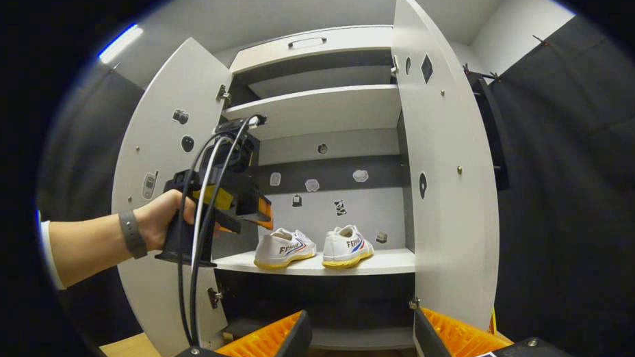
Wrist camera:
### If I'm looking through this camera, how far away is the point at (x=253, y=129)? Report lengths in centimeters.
roughly 71.5 centimeters

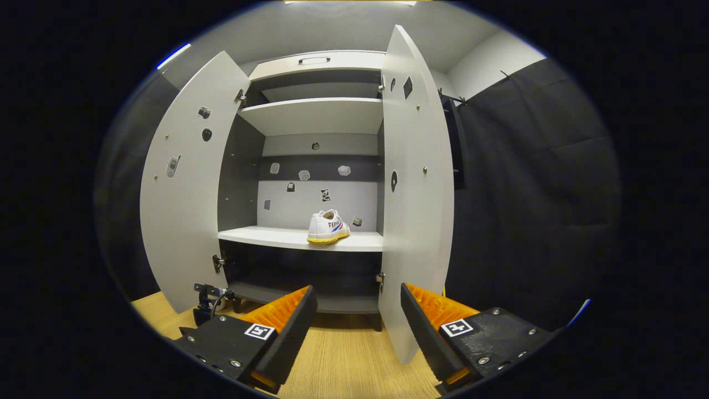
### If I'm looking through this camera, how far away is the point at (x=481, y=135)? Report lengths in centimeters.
roughly 82.5 centimeters

